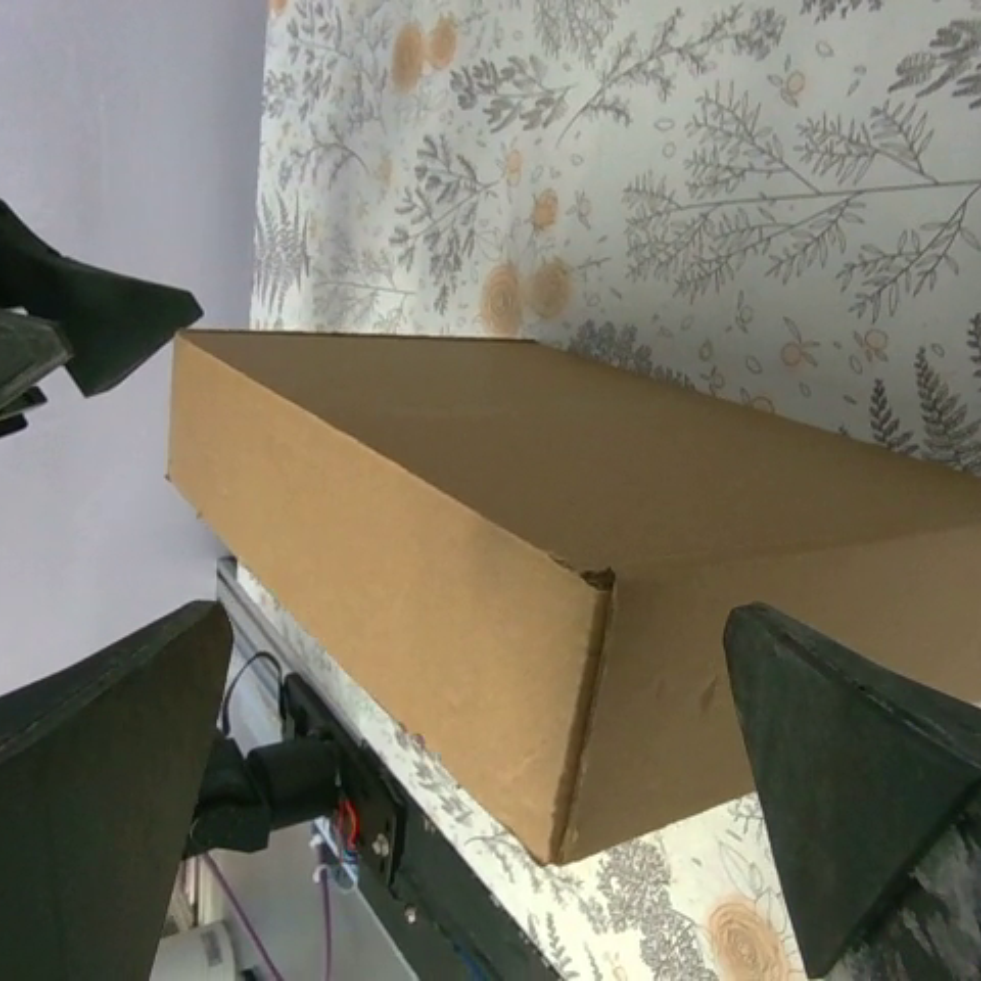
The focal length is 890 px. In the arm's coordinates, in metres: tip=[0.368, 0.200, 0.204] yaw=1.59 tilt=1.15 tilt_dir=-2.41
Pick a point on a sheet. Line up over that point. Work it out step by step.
Sheet: pixel (947, 225)
Spot straight below the gripper: (558, 596)
Offset right in the picture: about -0.031 m (as if seen from straight overhead; perspective puts the point's pixel right of the landing spot)
Offset up in the picture: about 0.090 m
Picture right, in the arm's axes = (cos(yaw), sin(yaw)) = (cos(1.59), sin(1.59)) = (-0.019, 1.000)
Picture up, in the arm's axes = (-sin(yaw), cos(yaw)) = (-1.000, -0.019)
Move = offset right * picture right + offset up * picture up = -0.031 * (-0.019, 1.000) + 0.090 * (-1.000, -0.019) = (-0.089, -0.033) m
New position = tip + move = (0.368, 0.200) + (-0.089, -0.033) = (0.279, 0.167) m
Distance to move = sqrt((-0.089)^2 + (-0.033)^2) = 0.095 m
Lined up to begin with (within 0.02 m)? 0.095 >= 0.02, so no
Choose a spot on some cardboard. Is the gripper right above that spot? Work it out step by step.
Cardboard: pixel (507, 511)
Spot straight below the gripper: (558, 596)
Offset right in the picture: about -0.024 m
Offset up in the picture: about 0.012 m
Picture right, in the arm's axes = (cos(yaw), sin(yaw)) = (cos(1.59), sin(1.59)) = (-0.019, 1.000)
Picture up, in the arm's axes = (-sin(yaw), cos(yaw)) = (-1.000, -0.019)
Move = offset right * picture right + offset up * picture up = -0.024 * (-0.019, 1.000) + 0.012 * (-1.000, -0.019) = (-0.012, -0.024) m
New position = tip + move = (0.368, 0.200) + (-0.012, -0.024) = (0.356, 0.176) m
Distance to move = sqrt((-0.012)^2 + (-0.024)^2) = 0.027 m
Lined up (within 0.02 m)? 0.027 >= 0.02, so no
